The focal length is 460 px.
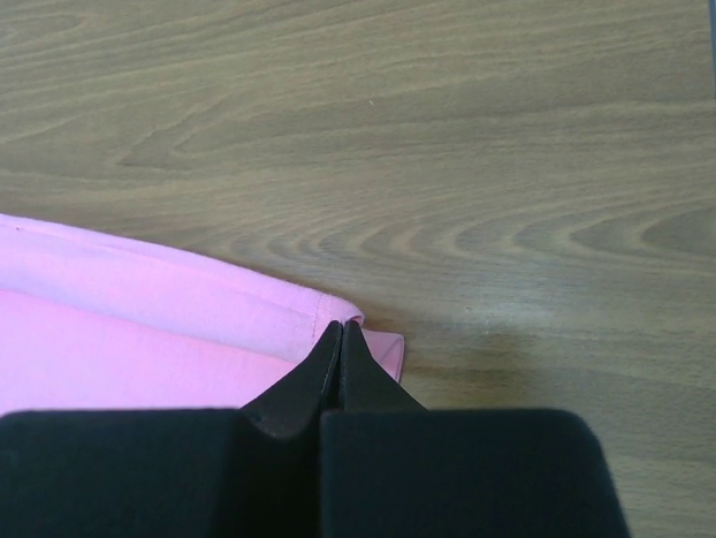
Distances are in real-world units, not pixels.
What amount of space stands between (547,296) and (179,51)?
0.257 m

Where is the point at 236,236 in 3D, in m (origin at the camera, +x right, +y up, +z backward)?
(-0.065, 0.017, -0.246)

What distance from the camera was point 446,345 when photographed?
20.5 centimetres

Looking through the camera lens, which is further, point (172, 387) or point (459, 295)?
point (172, 387)

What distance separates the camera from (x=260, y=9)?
0.269 metres

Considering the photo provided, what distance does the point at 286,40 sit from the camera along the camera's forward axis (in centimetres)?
26.0

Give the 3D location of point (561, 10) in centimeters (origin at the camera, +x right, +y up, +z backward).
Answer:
(9.8, 12.4, -21.8)

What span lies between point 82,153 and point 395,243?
21.4 cm

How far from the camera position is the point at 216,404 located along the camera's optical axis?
0.239 m

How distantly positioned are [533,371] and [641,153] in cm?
10.6

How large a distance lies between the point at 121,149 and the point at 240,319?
13.7 cm

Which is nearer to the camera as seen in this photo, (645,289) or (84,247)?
(645,289)

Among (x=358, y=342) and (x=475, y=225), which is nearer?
(x=358, y=342)

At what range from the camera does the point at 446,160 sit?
0.723ft

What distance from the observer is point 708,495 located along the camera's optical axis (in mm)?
169

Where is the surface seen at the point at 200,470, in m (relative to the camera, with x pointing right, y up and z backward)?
(-0.011, -0.014, -0.032)

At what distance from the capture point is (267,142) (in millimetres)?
251

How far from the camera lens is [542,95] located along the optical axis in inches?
8.38

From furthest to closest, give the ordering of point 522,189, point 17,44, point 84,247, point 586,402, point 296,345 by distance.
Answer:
1. point 17,44
2. point 84,247
3. point 296,345
4. point 522,189
5. point 586,402

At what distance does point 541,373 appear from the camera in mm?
192

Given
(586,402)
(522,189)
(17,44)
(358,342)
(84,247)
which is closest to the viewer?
(358,342)

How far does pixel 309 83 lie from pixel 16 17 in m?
0.248

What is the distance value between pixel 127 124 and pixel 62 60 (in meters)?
0.083
